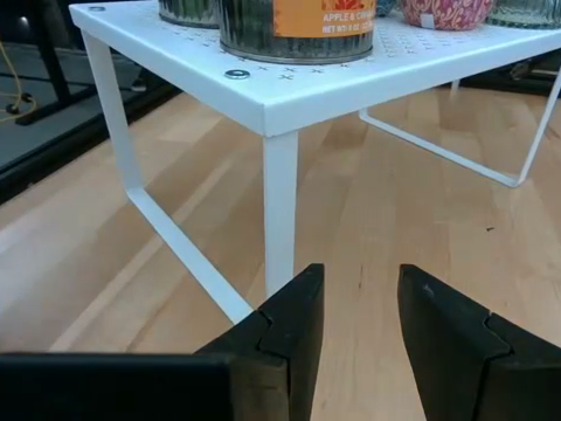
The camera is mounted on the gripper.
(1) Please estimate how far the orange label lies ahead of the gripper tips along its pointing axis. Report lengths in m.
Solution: around 0.081 m
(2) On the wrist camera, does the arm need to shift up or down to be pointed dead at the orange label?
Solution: up
